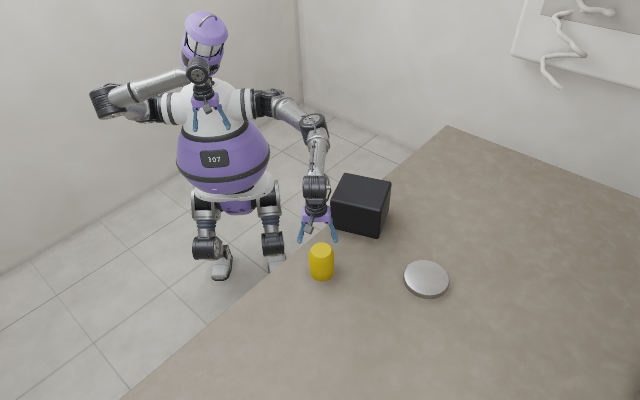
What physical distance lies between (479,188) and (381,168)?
135.9 cm

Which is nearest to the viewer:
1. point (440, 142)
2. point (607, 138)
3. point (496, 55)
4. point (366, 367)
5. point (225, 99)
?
point (366, 367)

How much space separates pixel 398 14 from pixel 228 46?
3.974ft

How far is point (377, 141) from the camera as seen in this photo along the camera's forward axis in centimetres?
341.6

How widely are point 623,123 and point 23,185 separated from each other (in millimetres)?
3320

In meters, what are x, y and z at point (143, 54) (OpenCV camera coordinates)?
(-1.085, -0.895, 2.568)

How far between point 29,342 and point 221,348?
59.38 inches

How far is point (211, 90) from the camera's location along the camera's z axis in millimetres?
1370

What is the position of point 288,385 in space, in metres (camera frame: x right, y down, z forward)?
(-0.092, 0.541, 1.219)

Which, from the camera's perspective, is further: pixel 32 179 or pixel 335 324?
pixel 32 179

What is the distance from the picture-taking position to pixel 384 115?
332.9 centimetres

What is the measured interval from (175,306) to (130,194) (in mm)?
1034

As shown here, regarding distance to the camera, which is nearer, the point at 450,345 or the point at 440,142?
the point at 450,345

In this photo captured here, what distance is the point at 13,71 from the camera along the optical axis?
2.105 metres

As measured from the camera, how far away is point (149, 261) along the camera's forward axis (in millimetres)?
2554

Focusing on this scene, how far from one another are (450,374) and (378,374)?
0.692 ft

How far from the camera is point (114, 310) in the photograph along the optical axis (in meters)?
2.303

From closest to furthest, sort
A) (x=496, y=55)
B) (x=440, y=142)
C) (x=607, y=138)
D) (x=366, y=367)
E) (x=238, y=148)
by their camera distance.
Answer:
(x=366, y=367)
(x=238, y=148)
(x=440, y=142)
(x=607, y=138)
(x=496, y=55)

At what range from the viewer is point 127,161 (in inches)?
110.46

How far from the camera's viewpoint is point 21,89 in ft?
7.102

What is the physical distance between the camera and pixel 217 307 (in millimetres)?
2297

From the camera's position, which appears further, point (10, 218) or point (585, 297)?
point (10, 218)

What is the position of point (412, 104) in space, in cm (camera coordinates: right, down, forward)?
(68.4, -70.6, 308.6)
